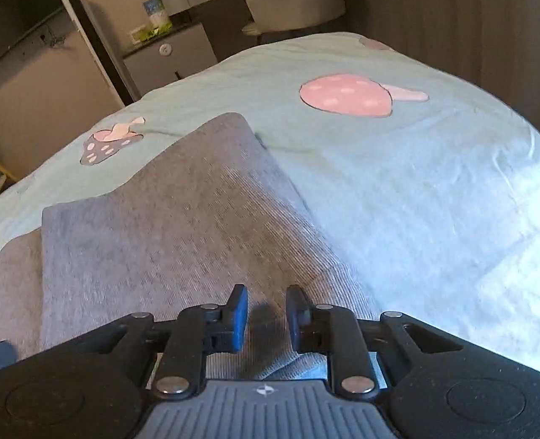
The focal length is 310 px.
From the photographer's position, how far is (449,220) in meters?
0.190

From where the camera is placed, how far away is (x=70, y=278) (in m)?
0.194

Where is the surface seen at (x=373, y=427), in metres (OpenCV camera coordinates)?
(0.018, 0.037, 0.045)

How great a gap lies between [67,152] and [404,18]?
1.268 m

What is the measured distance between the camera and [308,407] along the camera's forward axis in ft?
0.171

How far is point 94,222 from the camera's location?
22.9 cm

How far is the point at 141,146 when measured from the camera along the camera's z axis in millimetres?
404

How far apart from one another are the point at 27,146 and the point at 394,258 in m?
2.173

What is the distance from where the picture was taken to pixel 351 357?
0.068 meters

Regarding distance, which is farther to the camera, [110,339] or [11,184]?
[11,184]

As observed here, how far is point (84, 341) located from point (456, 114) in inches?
13.90

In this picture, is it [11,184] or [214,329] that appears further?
[11,184]

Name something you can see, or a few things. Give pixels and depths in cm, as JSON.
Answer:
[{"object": "grey pants", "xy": [159, 229], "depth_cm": 21.0}, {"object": "bed", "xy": [451, 194], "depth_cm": 20.5}]

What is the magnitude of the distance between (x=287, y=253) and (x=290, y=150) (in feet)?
0.513

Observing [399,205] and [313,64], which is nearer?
[399,205]

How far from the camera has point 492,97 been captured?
31.5 centimetres

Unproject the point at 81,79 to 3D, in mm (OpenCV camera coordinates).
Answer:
(-1087, -812, 1459)

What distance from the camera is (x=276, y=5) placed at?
3.466ft
